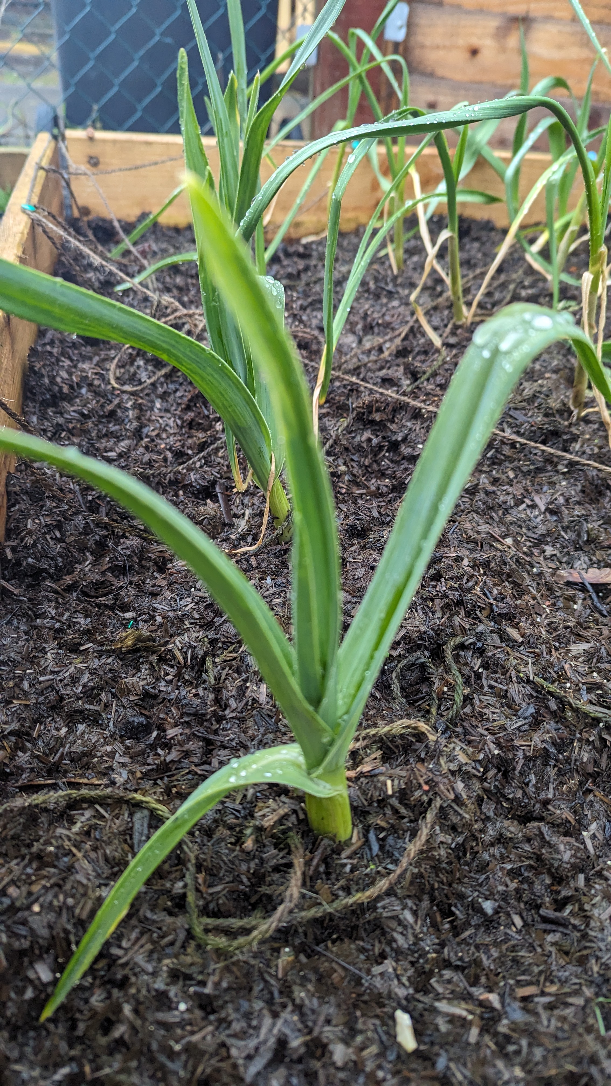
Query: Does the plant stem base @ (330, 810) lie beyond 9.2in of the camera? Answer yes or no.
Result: Yes
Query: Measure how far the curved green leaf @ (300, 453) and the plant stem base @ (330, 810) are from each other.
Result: 8.3in
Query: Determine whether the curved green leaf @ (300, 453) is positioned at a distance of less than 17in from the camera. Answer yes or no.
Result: Yes
